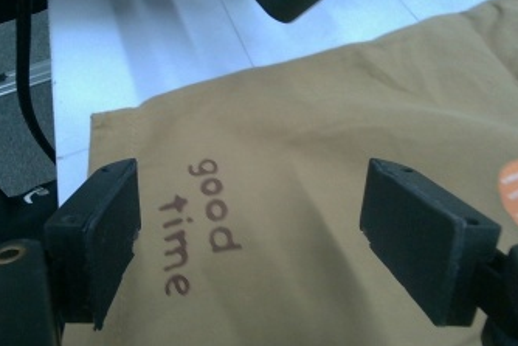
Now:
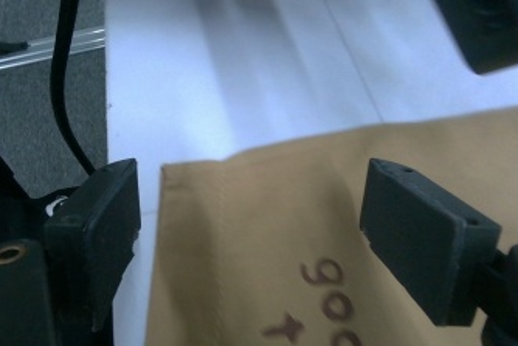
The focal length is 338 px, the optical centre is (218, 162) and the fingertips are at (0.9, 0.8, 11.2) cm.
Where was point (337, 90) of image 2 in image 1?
[218, 51]
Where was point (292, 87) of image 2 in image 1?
[183, 55]
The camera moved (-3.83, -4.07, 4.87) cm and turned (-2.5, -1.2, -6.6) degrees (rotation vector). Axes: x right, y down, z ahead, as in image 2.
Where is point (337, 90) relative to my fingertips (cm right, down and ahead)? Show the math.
Match in image 1: (218, 51)
Lens distortion: small
With the camera's turn undone = (218, 51) rotated by (2.5, 1.2, 6.6) degrees = (239, 36)
Disparity in x = 239 − 337 = -98 px
Pixels from centre = 239 − 218 = 21 px
Depth = (focal length × move right − pixels from centre × move ahead) / disparity = (338 × (-3.83) − 21 × 4.87) / (-98) = (-1294.54 − 102.27) / (-98) = -1396.81 / (-98) = 14.3 cm
Right of the camera = (x − centre x) × depth / focal length = (337 − 218) × 14.3 / 338 = 5.0 cm
Down from the camera = (y − centre y) × depth / focal length = (90 − 162) × 14.3 / 338 = -3.0 cm
From the fingertips = (right, down, depth) − fingertips = (5.0, -3.0, 14.3) − (0.9, 0.8, 11.2) = (4.1, -3.8, 3.1) cm
Between the fingers? no
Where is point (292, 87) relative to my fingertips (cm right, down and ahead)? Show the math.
Match in image 1: (183, 55)
Lens distortion: small
With the camera's turn undone = (183, 55) rotated by (2.5, 1.2, 6.6) degrees = (203, 36)
Disparity in x = 203 − 292 = -89 px
Pixels from centre = 203 − 218 = -15 px
Depth = (focal length × move right − pixels from centre × move ahead) / disparity = (338 × (-3.83) − (-15) × 4.87) / (-89) = (-1294.54 − (-73.05)) / (-89) = -1221.49 / (-89) = 13.7 cm
Right of the camera = (x − centre x) × depth / focal length = (292 − 218) × 13.7 / 338 = 3.0 cm
Down from the camera = (y − centre y) × depth / focal length = (87 − 162) × 13.7 / 338 = -3.0 cm
From the fingertips = (right, down, depth) − fingertips = (3.0, -3.0, 13.7) − (0.9, 0.8, 11.2) = (2.1, -3.8, 2.5) cm
Between the fingers? no
